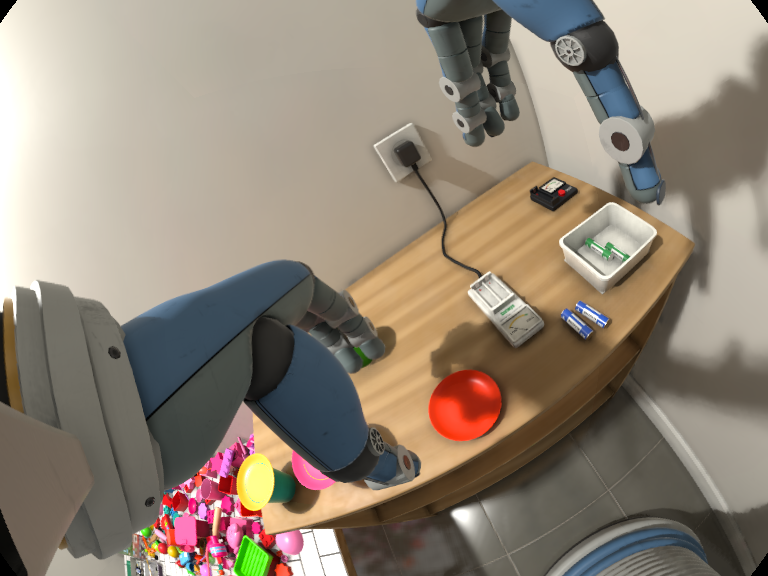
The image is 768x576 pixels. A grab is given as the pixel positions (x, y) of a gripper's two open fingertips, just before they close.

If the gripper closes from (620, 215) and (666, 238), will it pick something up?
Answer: No

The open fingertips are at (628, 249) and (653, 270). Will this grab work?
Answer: Yes

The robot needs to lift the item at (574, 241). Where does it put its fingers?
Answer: [[601, 240], [649, 267]]

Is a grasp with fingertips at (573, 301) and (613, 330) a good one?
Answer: Yes

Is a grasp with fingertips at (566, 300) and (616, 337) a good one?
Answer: Yes

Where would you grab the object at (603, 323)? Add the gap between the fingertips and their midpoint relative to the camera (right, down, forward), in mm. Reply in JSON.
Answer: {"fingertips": [[569, 305], [614, 329]], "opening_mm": 71, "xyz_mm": [264, 37, 288]}

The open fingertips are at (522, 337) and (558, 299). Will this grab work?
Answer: No

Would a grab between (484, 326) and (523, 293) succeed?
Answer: Yes

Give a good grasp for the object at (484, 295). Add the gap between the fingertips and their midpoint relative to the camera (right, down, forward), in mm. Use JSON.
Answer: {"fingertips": [[483, 324], [523, 293]], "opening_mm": 73, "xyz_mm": [167, 29, 366]}

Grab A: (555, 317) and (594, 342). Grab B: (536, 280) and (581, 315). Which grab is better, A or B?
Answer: A

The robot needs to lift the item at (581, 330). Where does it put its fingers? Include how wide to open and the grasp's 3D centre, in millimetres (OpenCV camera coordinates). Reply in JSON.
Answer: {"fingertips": [[561, 309], [593, 344]], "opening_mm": 67, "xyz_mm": [243, 48, 293]}

